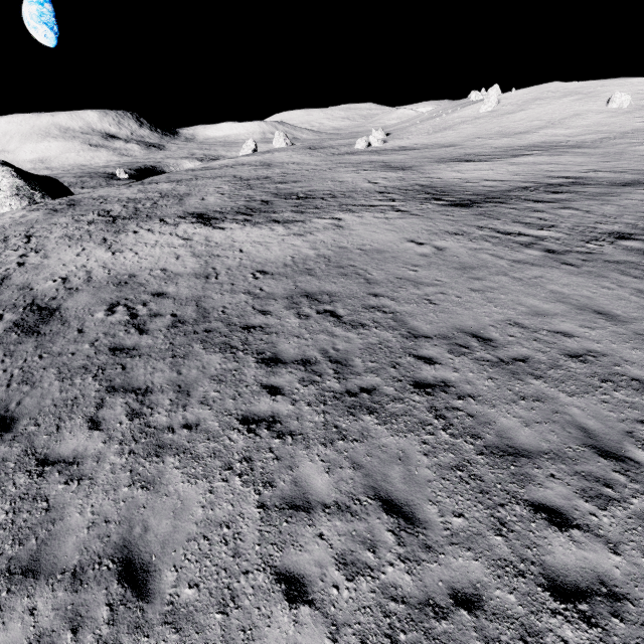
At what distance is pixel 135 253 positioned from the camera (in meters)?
19.0

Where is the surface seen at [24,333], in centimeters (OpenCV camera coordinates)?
(-1058, 41, 1145)

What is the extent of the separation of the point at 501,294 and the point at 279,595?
1087cm

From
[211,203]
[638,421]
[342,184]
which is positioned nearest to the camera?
[638,421]

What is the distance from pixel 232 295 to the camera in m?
12.9

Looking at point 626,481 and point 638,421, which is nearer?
point 626,481

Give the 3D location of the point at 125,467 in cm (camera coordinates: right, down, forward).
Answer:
(-390, 288, 639)

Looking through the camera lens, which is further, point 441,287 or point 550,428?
point 441,287

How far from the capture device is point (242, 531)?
5.19 meters

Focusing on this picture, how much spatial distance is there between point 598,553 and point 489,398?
10.1 ft

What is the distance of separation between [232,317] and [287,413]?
5.19 meters

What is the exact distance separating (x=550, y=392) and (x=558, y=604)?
168 inches

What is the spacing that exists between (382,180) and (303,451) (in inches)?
1386

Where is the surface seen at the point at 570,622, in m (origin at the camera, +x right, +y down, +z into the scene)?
(3.07, 3.72, 3.99)

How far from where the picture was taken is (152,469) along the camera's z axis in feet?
20.7

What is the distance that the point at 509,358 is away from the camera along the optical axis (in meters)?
8.34

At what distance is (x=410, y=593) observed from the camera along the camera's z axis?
435cm

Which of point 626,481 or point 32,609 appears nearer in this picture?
point 32,609

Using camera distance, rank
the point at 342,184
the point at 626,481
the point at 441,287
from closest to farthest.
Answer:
1. the point at 626,481
2. the point at 441,287
3. the point at 342,184

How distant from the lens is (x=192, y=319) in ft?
37.6

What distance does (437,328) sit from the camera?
9.80m

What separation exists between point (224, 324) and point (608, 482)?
33.4 feet

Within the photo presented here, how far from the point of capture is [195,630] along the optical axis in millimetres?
4184
